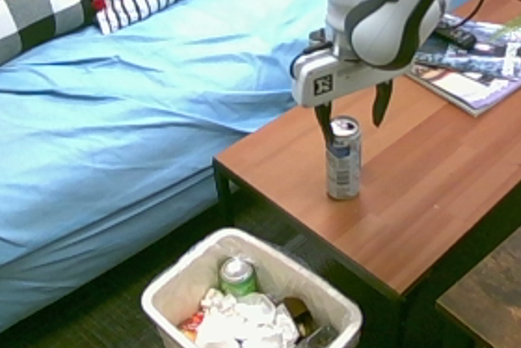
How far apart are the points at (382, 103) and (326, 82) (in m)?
0.134
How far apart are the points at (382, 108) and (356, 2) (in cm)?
24.3
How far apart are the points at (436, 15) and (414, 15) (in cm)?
9.2
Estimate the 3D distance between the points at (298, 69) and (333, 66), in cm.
5.2
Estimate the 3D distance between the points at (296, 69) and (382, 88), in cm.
16.5
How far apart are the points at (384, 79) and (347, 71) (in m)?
0.074
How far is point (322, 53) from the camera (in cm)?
107.1
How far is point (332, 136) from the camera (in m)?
1.163
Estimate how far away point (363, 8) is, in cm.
91.2
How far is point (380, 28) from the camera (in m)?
0.901
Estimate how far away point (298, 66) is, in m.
1.059
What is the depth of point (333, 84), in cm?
109.5
